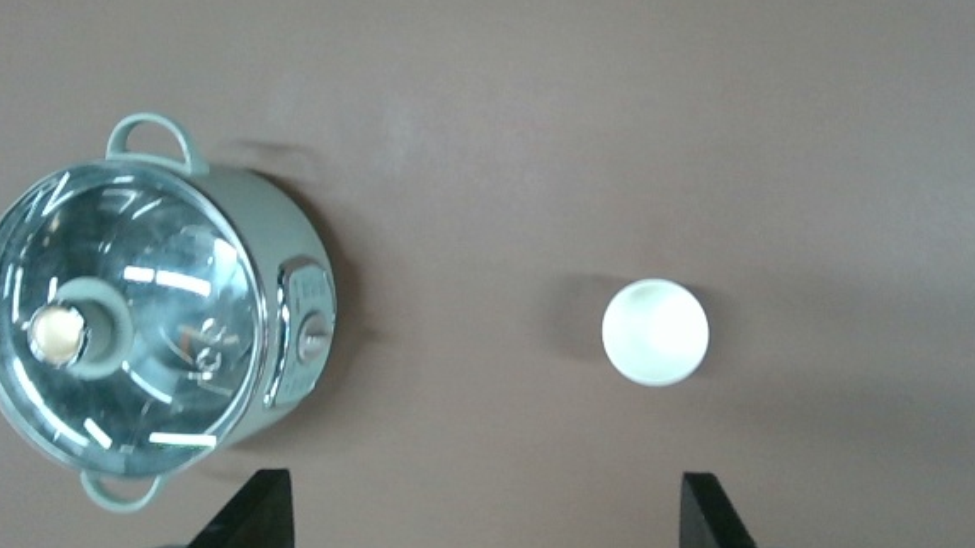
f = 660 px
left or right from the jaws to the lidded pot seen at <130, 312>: left
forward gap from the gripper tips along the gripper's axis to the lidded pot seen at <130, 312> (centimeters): 30
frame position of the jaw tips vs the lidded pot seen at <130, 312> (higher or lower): lower
